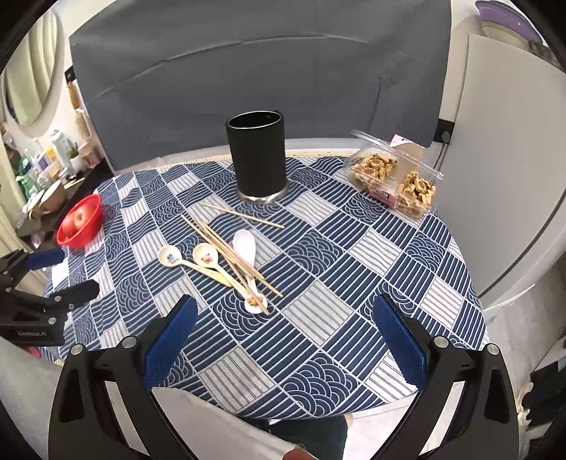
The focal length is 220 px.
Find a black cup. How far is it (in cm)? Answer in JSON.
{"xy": [256, 134], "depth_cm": 32.8}
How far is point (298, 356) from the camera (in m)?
0.247
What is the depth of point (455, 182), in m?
0.564
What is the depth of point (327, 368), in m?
0.232
